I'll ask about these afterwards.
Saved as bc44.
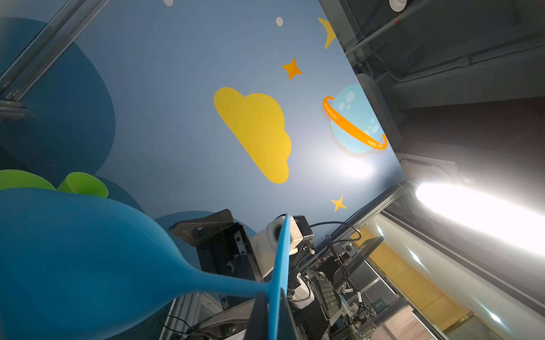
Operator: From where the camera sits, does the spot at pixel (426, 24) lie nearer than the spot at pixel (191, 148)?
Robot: No
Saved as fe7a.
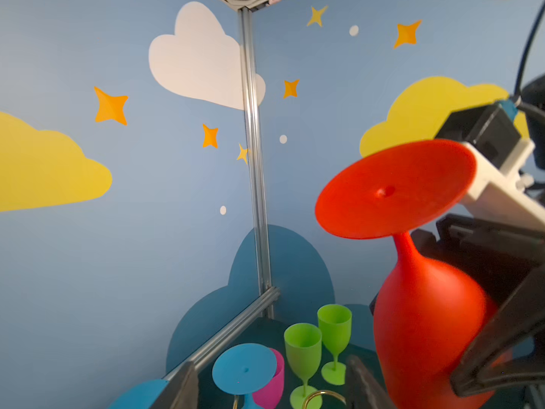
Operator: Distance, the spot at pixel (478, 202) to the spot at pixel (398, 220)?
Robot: Approx. 4.0 inches
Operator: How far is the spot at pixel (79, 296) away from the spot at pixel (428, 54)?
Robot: Approx. 33.1 inches
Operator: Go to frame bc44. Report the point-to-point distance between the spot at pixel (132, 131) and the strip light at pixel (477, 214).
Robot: Approx. 39.6 inches
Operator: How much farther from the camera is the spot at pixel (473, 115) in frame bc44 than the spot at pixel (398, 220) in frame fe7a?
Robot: 83.1 inches
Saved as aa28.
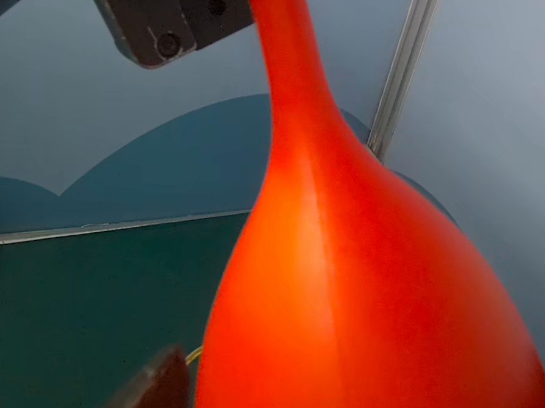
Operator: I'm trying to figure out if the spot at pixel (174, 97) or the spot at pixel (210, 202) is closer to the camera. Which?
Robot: The spot at pixel (174, 97)
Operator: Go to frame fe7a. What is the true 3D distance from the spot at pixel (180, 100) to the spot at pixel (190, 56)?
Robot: Approx. 4.2 inches
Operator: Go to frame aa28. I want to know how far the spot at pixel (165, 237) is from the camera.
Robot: Approx. 28.5 inches
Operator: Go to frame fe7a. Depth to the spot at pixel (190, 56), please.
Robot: Approx. 25.1 inches
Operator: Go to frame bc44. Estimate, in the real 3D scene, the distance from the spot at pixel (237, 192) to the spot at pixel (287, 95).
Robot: Approx. 14.1 inches
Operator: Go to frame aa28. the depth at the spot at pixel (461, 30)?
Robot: Approx. 23.5 inches
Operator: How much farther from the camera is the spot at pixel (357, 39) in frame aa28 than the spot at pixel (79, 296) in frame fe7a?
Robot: 10.1 inches
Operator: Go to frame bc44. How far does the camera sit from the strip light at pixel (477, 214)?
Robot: Approx. 19.9 inches
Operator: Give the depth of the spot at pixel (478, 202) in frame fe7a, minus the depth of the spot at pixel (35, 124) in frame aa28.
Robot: -19.3 inches
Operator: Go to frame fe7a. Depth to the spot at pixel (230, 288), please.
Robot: Approx. 31.3 inches
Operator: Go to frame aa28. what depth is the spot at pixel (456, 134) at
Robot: Approx. 25.2 inches
